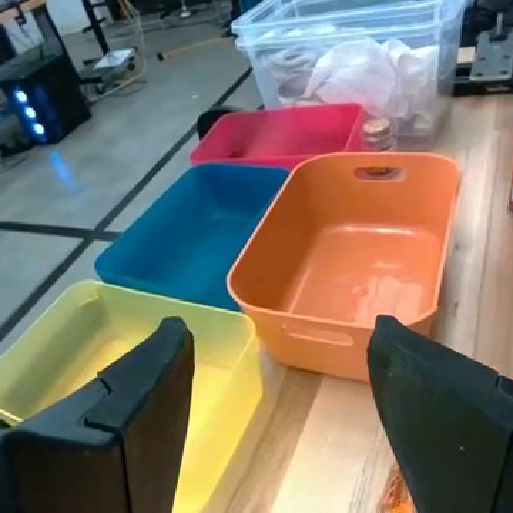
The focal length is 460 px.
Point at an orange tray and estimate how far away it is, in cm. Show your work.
Pixel: (338, 265)
Edge pixels: (249, 239), (441, 275)
Size in the image = √((441 - 249)² + (275 - 239)²) = 195 px
Physical size ≈ 17.1 cm
Depth = focal length · physical size / size in the image = 460 · 17.1 / 195 = 40.3 cm
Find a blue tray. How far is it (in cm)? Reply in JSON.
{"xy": [170, 257], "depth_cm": 49.7}
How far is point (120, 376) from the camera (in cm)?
7.4
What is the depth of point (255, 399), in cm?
34.1
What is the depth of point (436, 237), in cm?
42.6
